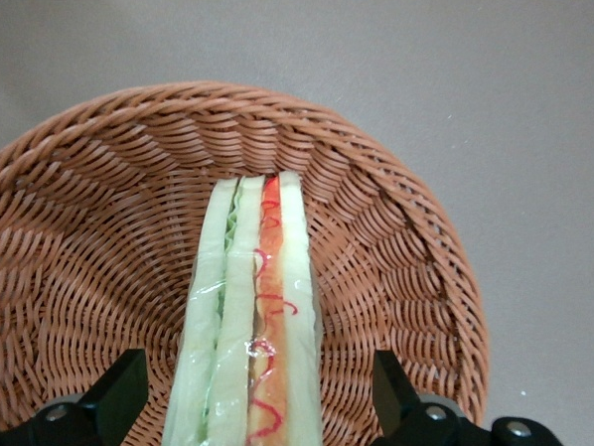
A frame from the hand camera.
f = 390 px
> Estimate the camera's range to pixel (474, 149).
25.1 cm
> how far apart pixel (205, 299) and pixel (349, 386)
13.0 cm
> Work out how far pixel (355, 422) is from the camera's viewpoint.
24.3 cm
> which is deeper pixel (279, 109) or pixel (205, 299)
Pixel (279, 109)
